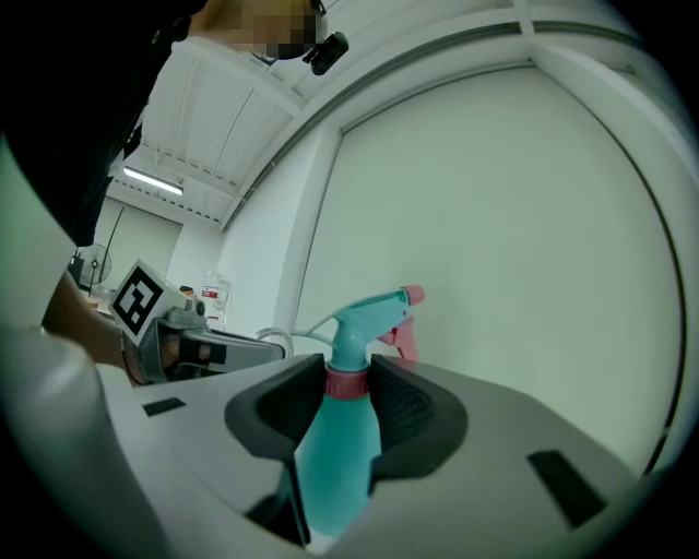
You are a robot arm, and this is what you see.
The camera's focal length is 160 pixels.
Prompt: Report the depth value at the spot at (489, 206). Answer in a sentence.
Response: Judging by eye, the spot at (489, 206) is 0.39 metres from the camera.

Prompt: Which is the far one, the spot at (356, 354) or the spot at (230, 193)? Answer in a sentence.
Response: Of the two, the spot at (356, 354) and the spot at (230, 193), the farther is the spot at (230, 193).

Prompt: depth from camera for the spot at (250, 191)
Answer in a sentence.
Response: Relative to the camera, the spot at (250, 191) sits at a depth of 2.18 metres.

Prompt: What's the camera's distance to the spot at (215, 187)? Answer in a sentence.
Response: The distance from the camera to the spot at (215, 187) comes out to 1.97 metres.

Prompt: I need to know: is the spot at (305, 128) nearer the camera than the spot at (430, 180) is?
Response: No

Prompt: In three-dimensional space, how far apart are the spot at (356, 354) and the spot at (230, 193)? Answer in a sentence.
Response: In the real scene, the spot at (356, 354) and the spot at (230, 193) are separated by 3.16 metres, point to point.

